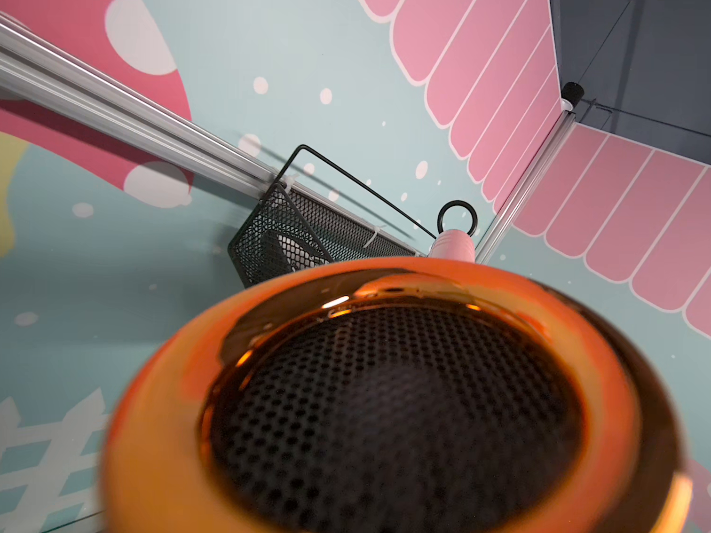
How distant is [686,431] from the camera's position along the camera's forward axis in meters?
0.55

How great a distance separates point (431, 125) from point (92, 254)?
17.45 inches

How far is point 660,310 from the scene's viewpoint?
0.59 metres

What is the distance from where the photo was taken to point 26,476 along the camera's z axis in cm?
36.5

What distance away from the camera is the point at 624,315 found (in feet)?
2.07

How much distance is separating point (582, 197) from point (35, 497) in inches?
40.49

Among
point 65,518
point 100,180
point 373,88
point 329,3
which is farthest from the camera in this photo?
point 65,518

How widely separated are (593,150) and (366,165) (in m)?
0.67

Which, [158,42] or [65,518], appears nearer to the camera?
[158,42]

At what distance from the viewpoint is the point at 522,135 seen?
27.09 inches

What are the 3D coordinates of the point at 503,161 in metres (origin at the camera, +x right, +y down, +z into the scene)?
(0.351, -0.232, 0.693)

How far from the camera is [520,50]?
53.5 cm

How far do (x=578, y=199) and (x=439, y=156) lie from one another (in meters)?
0.45

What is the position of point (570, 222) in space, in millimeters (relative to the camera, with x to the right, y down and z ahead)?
(543, -103, 724)

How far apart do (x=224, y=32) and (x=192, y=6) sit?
0.03 meters

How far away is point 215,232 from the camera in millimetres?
355

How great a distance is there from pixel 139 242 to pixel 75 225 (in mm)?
44

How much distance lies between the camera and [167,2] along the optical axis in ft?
0.79

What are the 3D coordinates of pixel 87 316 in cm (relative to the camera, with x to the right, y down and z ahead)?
(-23.6, 4.0, 32.1)

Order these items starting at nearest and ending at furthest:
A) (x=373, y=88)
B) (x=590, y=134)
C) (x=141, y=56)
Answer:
(x=141, y=56) < (x=373, y=88) < (x=590, y=134)

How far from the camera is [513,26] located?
0.49m

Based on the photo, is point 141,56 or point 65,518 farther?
point 65,518

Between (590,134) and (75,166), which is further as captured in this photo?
(590,134)
